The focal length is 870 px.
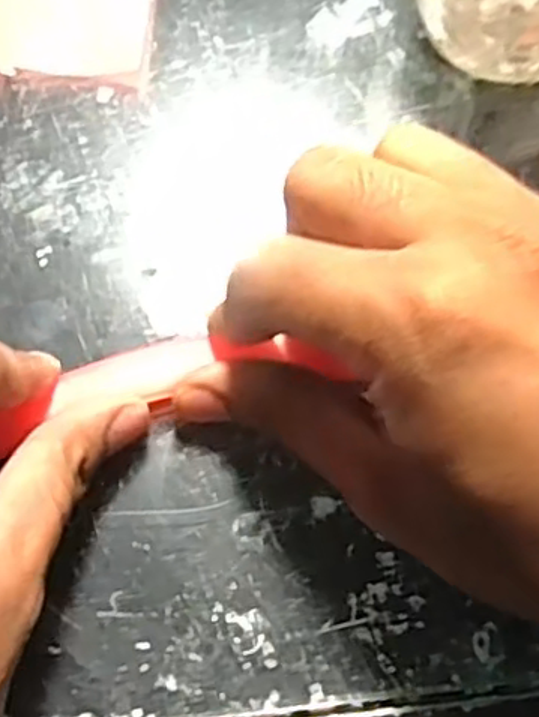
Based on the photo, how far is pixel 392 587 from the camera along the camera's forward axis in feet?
0.72

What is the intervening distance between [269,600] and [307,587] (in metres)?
0.01

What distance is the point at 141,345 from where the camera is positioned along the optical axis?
24.6 centimetres

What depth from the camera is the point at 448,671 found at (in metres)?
0.21

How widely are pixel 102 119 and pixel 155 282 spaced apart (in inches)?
2.31

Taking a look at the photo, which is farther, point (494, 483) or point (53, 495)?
point (53, 495)

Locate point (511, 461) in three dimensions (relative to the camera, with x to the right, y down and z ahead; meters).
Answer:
(0.045, 0.020, 0.164)

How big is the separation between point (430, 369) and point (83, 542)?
10.9 cm

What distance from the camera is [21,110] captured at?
27.3cm

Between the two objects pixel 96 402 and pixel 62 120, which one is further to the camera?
pixel 62 120

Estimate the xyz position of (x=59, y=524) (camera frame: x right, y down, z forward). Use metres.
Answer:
(-0.049, 0.039, 0.198)

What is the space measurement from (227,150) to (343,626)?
0.15 m

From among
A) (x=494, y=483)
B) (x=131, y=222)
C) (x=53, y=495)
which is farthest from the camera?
(x=131, y=222)

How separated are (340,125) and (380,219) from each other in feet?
0.33

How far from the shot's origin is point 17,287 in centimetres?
25.3

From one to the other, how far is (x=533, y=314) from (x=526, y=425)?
21 millimetres

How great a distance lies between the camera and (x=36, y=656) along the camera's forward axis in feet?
0.70

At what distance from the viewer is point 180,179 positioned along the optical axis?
0.27m

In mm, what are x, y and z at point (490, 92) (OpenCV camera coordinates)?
(68, -82, 280)

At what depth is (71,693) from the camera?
0.694 ft

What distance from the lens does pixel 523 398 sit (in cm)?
16.2

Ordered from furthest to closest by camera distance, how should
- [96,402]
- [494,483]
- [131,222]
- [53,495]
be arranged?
[131,222] > [96,402] > [53,495] > [494,483]

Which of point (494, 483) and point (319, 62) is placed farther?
point (319, 62)
